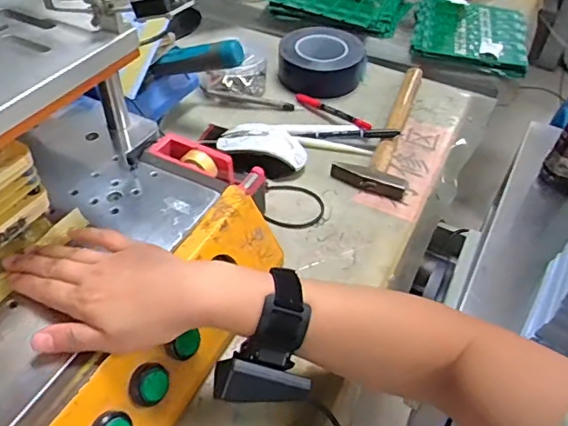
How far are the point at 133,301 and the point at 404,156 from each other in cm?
44.4

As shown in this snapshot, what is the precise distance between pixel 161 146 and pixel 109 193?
9.9 centimetres

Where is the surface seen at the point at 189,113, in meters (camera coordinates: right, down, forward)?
(-0.141, -0.149, 0.757)

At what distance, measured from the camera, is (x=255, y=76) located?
0.76 meters

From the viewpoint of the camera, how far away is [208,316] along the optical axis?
35.9 centimetres

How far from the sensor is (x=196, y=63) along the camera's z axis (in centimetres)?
64.1

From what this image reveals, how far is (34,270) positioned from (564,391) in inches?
15.46

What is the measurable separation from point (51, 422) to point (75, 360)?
4.5cm

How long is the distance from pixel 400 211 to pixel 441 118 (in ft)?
0.72

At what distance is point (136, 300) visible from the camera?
358mm

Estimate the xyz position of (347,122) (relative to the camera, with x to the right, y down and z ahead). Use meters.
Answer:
(0.089, -0.128, 0.710)

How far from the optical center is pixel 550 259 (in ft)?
2.37

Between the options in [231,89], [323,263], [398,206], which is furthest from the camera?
[231,89]

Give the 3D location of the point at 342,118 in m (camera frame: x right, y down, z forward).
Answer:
(0.083, -0.134, 0.716)

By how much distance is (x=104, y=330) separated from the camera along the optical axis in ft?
1.17

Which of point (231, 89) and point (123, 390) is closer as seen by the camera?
point (123, 390)

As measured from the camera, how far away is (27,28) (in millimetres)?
398

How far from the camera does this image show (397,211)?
60.6 cm

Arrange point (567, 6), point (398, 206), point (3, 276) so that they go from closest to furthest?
1. point (3, 276)
2. point (398, 206)
3. point (567, 6)

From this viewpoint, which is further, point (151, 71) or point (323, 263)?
point (151, 71)

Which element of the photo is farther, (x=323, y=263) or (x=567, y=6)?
(x=567, y=6)

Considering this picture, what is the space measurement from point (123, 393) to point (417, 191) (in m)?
0.42

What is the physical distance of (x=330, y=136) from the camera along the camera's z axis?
2.283 feet
